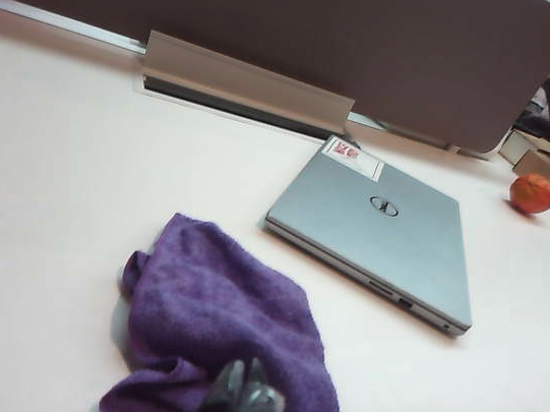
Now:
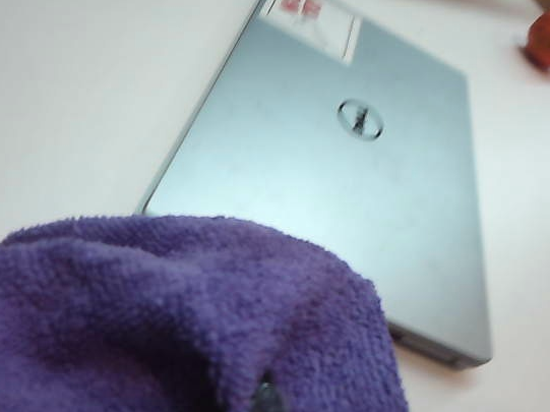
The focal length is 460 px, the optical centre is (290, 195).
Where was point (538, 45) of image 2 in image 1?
[517, 197]
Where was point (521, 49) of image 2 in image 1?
[506, 201]
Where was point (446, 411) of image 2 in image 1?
[443, 354]
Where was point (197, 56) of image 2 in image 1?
[286, 168]
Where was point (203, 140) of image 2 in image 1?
[295, 196]
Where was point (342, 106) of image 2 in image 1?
[372, 198]
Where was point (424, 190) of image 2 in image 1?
[426, 245]
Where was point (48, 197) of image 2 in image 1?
[218, 208]
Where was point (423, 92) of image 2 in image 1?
[426, 202]
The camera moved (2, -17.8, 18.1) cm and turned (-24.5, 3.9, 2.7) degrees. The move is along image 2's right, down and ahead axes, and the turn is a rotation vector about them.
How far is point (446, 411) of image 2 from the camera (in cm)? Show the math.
Match in image 1: (443, 354)
Lens distortion: small
Without the rotation = (443, 354) rotated by (24.5, -3.9, -2.7) degrees = (405, 144)
Disparity in y = 144 − 411 = -267 px
Pixels from centre = 144 − 195 = -51 px
Depth = (focal length × move down − pixels from centre × move ahead) ÷ disparity = (460 × (-17.8) − (-51) × 18.1) ÷ (-267) = (-8188 − (-923.1)) ÷ (-267) = -7264.9 ÷ (-267) = 27.2 cm
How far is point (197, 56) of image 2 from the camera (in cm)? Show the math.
Match in image 1: (286, 168)
Lens distortion: small
Without the rotation = (286, 168) rotated by (24.5, -3.9, -2.7) degrees = (245, -48)
Disparity in y = -48 − 56 = -104 px
Pixels from centre = -48 − 195 = -243 px
Depth = (focal length × move down − pixels from centre × move ahead) ÷ disparity = (460 × (-17.8) − (-243) × 18.1) ÷ (-104) = (-8188 − (-4398.3)) ÷ (-104) = -3789.7 ÷ (-104) = 36.4 cm
